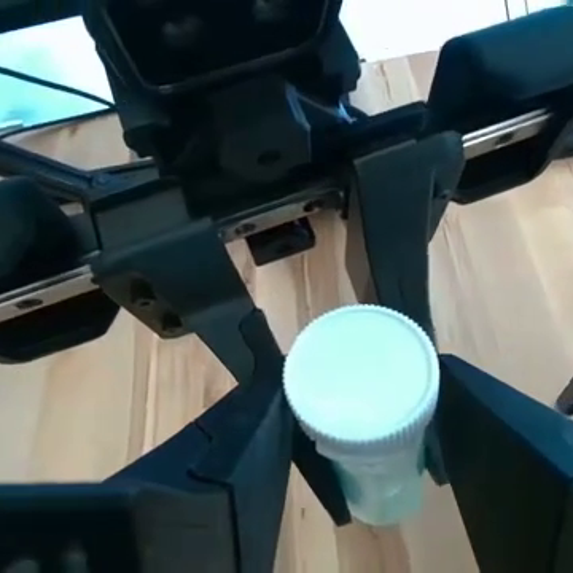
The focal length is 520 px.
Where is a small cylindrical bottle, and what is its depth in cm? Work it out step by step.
Pixel: (363, 363)
Edges: (289, 402), (427, 423)
Size in the image = sqrt((427 - 289)**2 + (423 - 402)**2) = 140 px
Real size ~ 2.3 cm
Depth = focal length * real size / size in the image = 520 * 2.3 / 140 = 8.5 cm
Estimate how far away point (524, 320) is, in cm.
38.6
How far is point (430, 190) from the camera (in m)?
0.14
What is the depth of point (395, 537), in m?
0.32
